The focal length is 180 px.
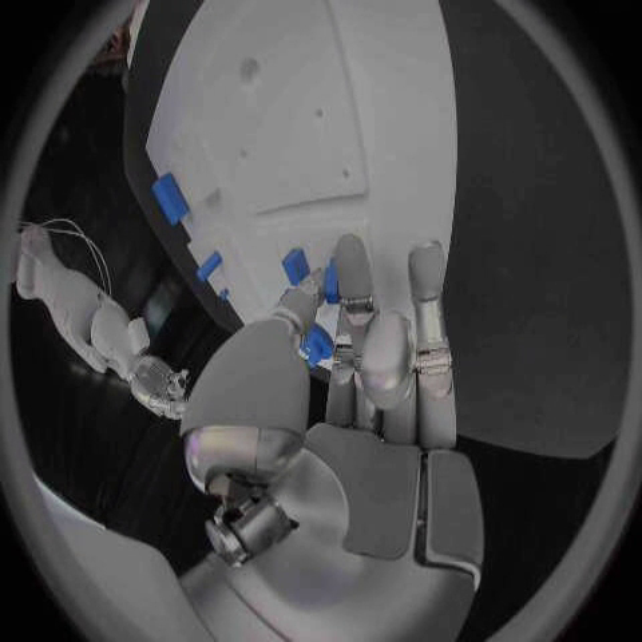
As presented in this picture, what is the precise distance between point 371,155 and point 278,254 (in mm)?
109

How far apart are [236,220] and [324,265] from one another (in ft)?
0.362

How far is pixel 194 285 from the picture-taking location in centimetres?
48.1

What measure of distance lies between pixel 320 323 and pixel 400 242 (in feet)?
0.423

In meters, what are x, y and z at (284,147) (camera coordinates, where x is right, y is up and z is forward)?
(-0.025, 0.085, 0.089)

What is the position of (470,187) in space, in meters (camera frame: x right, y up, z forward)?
(0.075, 0.055, 0.064)

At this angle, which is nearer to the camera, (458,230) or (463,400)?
(458,230)

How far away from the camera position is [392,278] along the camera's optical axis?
0.123 metres

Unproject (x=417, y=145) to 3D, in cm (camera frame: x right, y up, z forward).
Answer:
(4.5, 6.9, 6.4)

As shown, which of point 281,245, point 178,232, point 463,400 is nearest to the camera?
point 281,245

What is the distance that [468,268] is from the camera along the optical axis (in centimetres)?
9.2

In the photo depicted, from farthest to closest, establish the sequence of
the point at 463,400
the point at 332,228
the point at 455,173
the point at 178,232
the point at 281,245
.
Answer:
the point at 178,232 > the point at 463,400 > the point at 281,245 > the point at 332,228 > the point at 455,173

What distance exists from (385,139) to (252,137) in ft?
0.285

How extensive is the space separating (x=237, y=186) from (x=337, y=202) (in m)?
0.097

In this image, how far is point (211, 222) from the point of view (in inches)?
7.60

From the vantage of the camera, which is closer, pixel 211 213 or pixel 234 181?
pixel 234 181

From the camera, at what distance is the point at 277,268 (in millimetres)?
182

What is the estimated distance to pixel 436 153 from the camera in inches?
2.44

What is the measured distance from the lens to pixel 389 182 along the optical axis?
8.4 cm

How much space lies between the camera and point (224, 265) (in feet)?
0.743

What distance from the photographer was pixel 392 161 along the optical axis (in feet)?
0.247

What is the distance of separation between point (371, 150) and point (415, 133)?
25 millimetres

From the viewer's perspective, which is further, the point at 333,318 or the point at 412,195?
the point at 333,318
